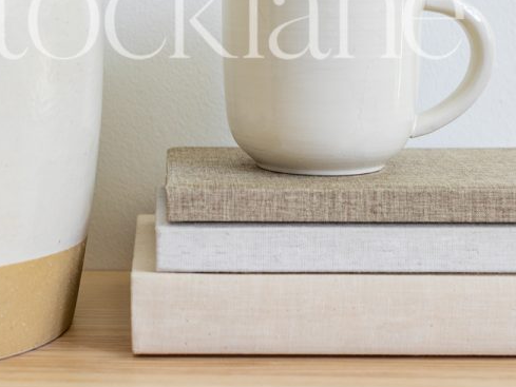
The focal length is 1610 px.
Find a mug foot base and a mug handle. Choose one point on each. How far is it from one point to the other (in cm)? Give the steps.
Mug foot base: pixel (320, 171), depth ≈ 69.0 cm
Mug handle: pixel (475, 63), depth ≈ 71.5 cm
Offset across the image ≈ 8.4 cm
Depth offset = 71.5 - 69.0 = 2.5 cm
Distance = √(offset across the image² + depth offset²) = √(8.4² + 2.5²) = 8.8 cm
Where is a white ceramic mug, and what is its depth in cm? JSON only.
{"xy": [337, 65], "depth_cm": 67.5}
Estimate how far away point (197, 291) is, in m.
0.660
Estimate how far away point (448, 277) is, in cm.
66.2
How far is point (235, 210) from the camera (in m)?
0.666
